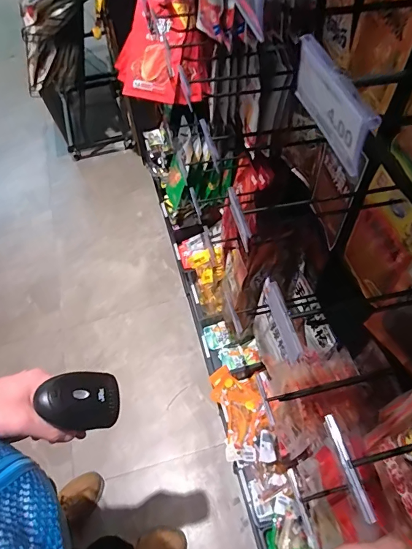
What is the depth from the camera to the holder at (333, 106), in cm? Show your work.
Edges: (305, 34), (357, 177)
Actual span parallel to the image plane ≈ 10.2 cm
Span in pixels = √((357 - 305)² + (177 - 34)²) = 152 px
Focal length ≈ 390 px
Depth = focal length × actual span / span in pixels = 390 × 10.2 / 152 = 26.2 cm
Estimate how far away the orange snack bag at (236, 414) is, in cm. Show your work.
Edges: (216, 369), (242, 448)
Actual span parallel to the image plane ≈ 25.3 cm
Span in pixels = √((242 - 216)² + (448 - 369)²) = 83 px
Depth = focal length × actual span / span in pixels = 390 × 25.3 / 83 = 118.9 cm
